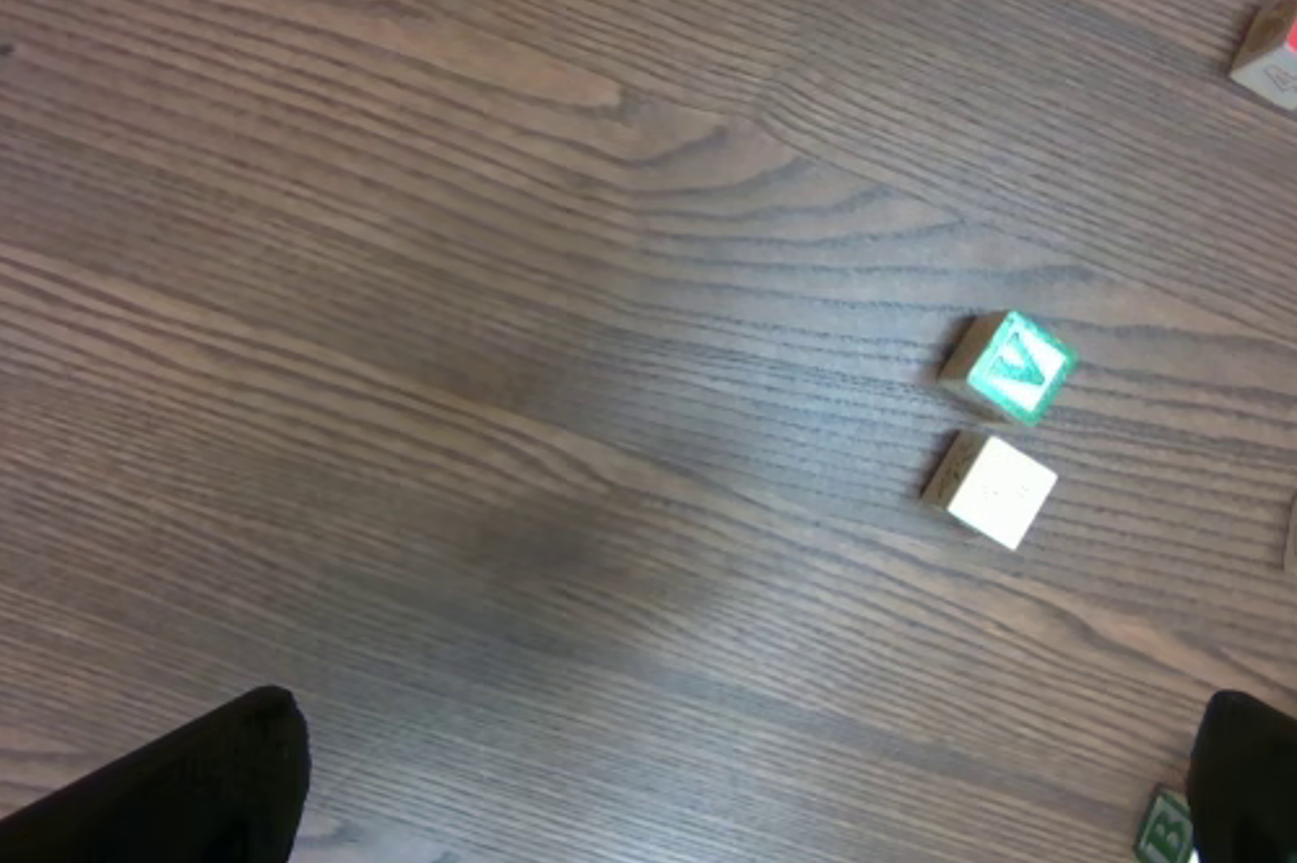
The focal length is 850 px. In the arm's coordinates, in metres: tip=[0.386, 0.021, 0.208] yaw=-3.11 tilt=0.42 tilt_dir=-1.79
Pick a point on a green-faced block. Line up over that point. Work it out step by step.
Green-faced block: at (1007, 370)
Going straight down, the gripper lands at: (668, 503)
Offset right in the picture ≈ 0.113 m
Offset up in the picture ≈ 0.048 m
Picture right, in the arm's axes = (cos(yaw), sin(yaw)) = (cos(-3.11), sin(-3.11)) = (-1.000, -0.032)
Picture up, in the arm's axes = (-sin(yaw), cos(yaw)) = (0.032, -1.000)
Move = offset right × picture right + offset up × picture up = 0.113 × (-1.000, -0.032) + 0.048 × (0.032, -1.000) = (-0.111, -0.052) m
Target = tip + move = (0.386, 0.021) + (-0.111, -0.052) = (0.275, -0.031) m
Length of the move = √((-0.111)² + (-0.052)²) = 0.123 m
Already lined up (within 0.02 m)? 0.123 ≥ 0.02, so no
